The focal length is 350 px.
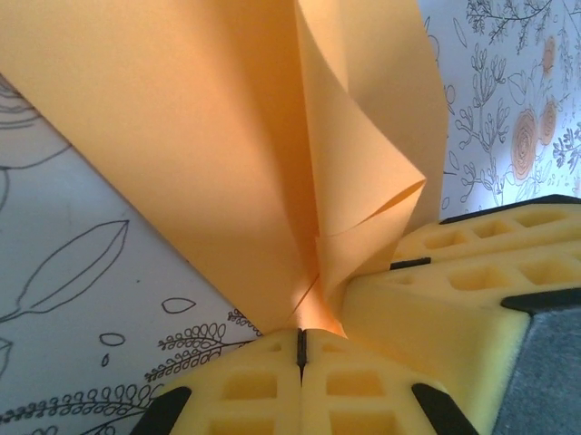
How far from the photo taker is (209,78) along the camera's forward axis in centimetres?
6.8

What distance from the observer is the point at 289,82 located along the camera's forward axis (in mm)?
79

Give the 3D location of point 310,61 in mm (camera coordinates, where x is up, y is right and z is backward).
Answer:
(33, 3, -74)

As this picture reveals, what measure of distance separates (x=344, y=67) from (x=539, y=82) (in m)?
0.168

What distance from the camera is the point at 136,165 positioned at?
0.063 metres

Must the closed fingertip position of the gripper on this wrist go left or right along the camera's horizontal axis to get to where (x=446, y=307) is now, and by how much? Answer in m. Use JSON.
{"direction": "right", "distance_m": 0.026}

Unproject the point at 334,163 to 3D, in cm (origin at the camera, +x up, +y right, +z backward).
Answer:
(1.1, 0.9, -7.4)

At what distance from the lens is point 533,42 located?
0.180 metres

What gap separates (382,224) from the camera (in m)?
0.080

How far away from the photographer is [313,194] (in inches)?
3.46

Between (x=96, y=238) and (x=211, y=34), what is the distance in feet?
0.142

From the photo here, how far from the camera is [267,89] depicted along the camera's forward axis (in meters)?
0.076

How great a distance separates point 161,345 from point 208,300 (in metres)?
0.013

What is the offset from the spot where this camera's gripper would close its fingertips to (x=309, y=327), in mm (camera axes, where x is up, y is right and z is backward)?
(5, 2, -1)

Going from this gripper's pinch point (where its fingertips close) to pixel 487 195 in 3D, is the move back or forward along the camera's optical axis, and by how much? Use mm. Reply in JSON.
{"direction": "forward", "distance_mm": 73}

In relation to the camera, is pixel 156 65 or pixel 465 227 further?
pixel 465 227

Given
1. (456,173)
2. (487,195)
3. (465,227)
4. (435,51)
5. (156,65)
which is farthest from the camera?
(487,195)

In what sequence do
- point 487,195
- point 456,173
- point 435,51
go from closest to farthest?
point 435,51 < point 456,173 < point 487,195

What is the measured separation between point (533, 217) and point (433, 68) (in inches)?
2.10

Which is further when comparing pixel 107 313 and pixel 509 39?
pixel 509 39

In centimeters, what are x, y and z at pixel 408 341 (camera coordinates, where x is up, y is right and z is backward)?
(-2.5, 2.4, -7.2)

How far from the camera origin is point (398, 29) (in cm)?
9.8

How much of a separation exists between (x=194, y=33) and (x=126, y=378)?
67 millimetres

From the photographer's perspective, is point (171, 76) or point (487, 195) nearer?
point (171, 76)

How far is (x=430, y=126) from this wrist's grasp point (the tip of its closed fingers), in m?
0.079

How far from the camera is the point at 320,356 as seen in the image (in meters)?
0.073

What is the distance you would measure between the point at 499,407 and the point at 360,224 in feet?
0.138
